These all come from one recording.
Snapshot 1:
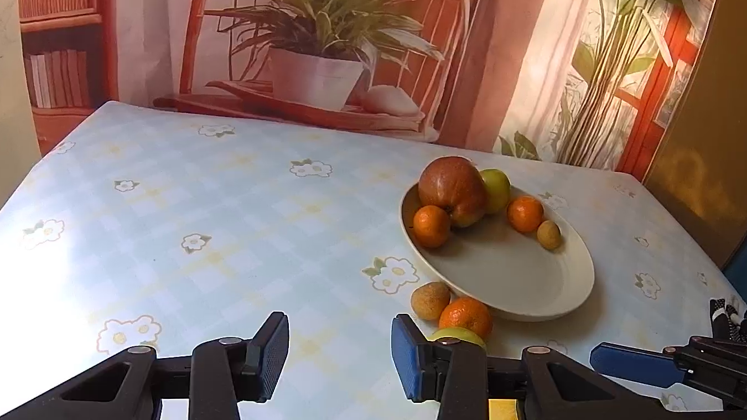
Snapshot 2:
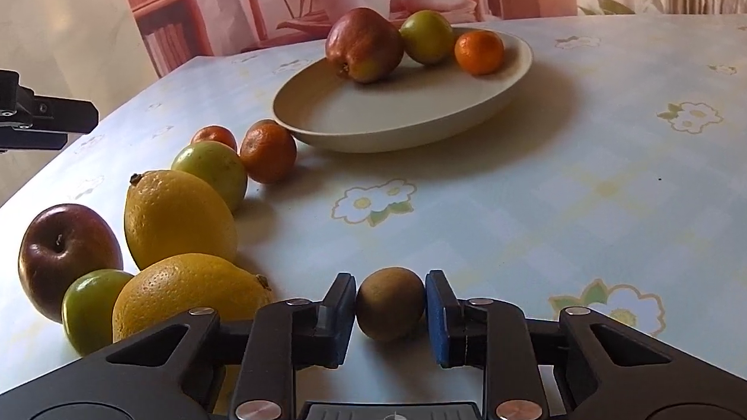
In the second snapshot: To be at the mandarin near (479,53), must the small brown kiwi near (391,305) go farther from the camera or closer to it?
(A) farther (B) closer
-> (A) farther
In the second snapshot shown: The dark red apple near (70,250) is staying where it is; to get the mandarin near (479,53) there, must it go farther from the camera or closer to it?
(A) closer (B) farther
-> (A) closer
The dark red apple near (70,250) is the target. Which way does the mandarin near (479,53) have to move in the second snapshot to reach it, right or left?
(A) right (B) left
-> (B) left
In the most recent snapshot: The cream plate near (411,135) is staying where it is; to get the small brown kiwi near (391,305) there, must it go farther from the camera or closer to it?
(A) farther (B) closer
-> (A) farther
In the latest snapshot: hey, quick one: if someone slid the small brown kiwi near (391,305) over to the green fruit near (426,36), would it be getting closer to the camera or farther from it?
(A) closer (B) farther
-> (B) farther
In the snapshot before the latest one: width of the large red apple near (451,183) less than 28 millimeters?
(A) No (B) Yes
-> (A) No
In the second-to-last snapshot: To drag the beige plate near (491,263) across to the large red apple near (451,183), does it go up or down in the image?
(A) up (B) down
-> (A) up
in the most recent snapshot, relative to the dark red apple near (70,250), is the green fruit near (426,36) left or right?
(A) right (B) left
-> (A) right
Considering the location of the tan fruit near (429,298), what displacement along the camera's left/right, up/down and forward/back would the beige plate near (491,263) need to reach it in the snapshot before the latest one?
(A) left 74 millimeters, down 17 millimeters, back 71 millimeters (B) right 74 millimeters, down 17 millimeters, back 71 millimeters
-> (A) left 74 millimeters, down 17 millimeters, back 71 millimeters
